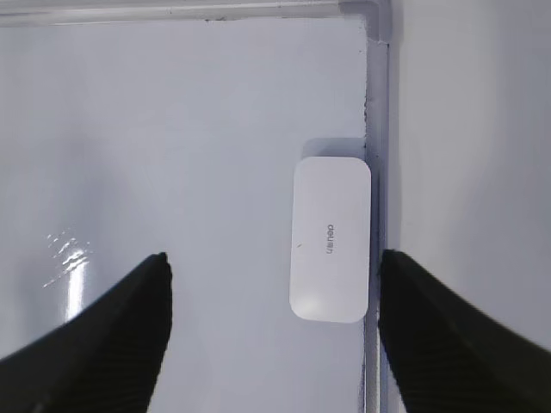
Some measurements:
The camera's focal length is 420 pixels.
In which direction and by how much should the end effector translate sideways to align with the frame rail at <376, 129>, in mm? 93 millimetres right
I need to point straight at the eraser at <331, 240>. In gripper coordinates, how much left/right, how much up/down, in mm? 49 millimetres right, then 98 millimetres down
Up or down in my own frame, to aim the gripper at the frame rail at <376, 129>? down
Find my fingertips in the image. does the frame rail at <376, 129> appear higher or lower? higher
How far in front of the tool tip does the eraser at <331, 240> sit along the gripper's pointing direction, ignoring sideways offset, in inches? 7.2 inches
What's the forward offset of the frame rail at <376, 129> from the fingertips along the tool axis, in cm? 24.8 centimetres
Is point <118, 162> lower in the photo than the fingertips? no
